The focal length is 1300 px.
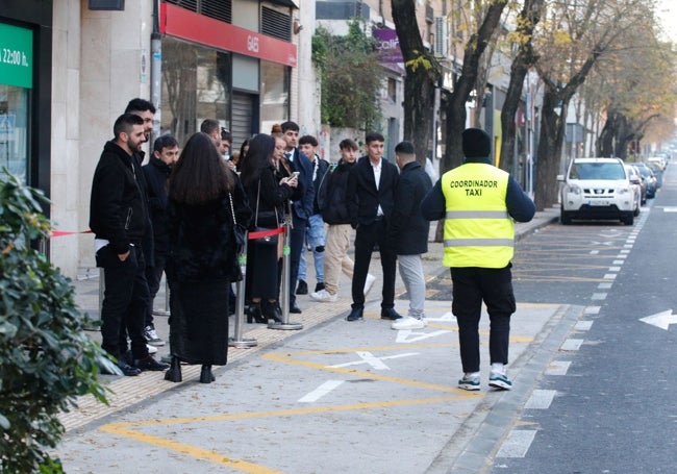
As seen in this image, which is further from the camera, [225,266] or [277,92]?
[277,92]

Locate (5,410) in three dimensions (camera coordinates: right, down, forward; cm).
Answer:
(-112, 59, 440)

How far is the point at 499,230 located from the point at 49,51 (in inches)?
316

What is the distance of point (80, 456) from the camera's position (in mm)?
6664

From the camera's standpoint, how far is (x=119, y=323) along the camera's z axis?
920 centimetres

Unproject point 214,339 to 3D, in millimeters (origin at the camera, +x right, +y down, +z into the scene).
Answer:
(-859, 705, 9008)

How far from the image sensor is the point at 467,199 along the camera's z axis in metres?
9.07

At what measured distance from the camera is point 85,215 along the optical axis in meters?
17.3

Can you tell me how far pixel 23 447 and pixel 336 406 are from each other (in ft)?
13.2

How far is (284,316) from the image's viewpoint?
40.0ft

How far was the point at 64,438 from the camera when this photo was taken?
7094 mm

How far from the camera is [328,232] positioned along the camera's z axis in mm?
14367

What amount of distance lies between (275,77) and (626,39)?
71.8ft

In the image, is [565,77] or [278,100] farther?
[565,77]

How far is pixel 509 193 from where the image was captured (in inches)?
355

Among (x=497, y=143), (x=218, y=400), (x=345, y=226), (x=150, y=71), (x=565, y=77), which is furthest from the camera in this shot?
(x=497, y=143)

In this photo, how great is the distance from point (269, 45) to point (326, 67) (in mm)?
5438

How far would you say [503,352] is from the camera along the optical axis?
9.06 meters

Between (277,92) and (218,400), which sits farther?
(277,92)

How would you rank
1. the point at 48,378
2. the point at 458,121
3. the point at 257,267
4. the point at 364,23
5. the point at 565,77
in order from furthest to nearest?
1. the point at 565,77
2. the point at 364,23
3. the point at 458,121
4. the point at 257,267
5. the point at 48,378

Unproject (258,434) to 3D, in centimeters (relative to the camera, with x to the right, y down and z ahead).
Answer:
(-45, 112, 736)

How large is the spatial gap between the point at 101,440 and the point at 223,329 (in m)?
2.07

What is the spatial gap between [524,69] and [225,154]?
19985 millimetres
